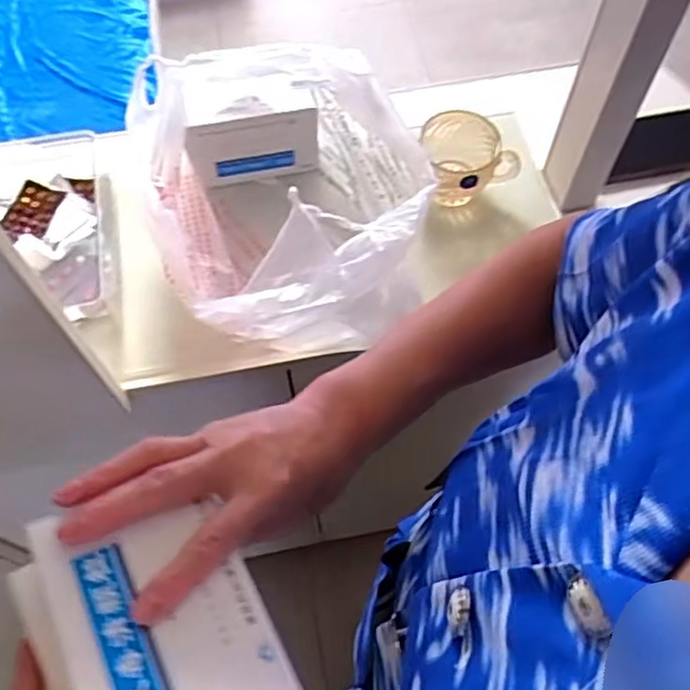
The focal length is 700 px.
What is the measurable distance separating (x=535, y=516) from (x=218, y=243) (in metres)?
0.45

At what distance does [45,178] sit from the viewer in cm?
71.2

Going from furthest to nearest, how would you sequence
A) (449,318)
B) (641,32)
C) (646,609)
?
(641,32) → (449,318) → (646,609)

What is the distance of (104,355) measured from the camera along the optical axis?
25.09 inches

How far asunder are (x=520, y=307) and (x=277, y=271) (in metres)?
0.19

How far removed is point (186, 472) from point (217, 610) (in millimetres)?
68

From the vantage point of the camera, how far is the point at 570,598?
0.838 feet

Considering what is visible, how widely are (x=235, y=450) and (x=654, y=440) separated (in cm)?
19.9

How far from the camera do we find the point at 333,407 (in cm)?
42.1

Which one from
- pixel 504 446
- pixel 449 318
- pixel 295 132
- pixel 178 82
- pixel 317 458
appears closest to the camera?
pixel 504 446

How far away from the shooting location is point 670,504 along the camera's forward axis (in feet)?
0.77

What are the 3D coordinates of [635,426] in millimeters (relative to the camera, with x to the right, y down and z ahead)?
(115, 32, 277)

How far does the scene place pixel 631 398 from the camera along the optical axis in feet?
0.94

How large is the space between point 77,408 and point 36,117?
105.6cm

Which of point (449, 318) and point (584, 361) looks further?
point (449, 318)

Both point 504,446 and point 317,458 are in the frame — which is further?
point 317,458

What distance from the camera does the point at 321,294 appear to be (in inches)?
21.41

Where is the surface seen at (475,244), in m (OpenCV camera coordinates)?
(0.132, -0.102, 0.706)

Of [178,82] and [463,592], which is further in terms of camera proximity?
[178,82]

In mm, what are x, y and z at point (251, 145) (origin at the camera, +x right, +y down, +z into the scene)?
(-92, -197, 692)

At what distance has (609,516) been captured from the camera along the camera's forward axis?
26.7 centimetres

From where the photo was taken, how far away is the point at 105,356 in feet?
2.09

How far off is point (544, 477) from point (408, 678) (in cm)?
11.4
